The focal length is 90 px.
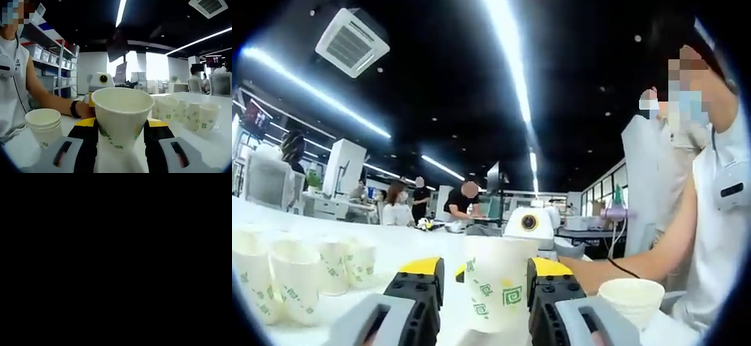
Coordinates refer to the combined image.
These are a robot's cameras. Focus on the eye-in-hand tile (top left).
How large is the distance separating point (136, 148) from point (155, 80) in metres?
5.216

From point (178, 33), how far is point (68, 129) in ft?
13.975

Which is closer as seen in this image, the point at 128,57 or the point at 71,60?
the point at 71,60

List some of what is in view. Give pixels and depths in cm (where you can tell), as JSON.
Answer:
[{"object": "white table", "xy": [223, 148]}, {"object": "white paper cup", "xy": [122, 115], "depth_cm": 7.4}]

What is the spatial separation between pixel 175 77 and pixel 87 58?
4.959 metres

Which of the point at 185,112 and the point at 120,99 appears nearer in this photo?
the point at 120,99

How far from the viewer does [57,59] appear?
1.873m

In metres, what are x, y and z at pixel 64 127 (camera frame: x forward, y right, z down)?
(0.229, -0.170, 0.138)

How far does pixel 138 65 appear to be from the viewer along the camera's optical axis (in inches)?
193.52

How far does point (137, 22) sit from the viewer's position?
7.820ft

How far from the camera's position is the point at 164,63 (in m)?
4.987

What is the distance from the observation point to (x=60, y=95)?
201.0 centimetres

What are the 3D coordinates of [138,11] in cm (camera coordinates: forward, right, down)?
(183.1, 62.9, -218.0)

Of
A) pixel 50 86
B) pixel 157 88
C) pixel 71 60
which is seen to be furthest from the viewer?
pixel 157 88

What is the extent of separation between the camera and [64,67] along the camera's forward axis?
230.4 cm

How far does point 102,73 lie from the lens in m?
0.270

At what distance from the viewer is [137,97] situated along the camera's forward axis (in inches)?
4.88

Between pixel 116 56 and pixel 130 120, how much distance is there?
3.388ft
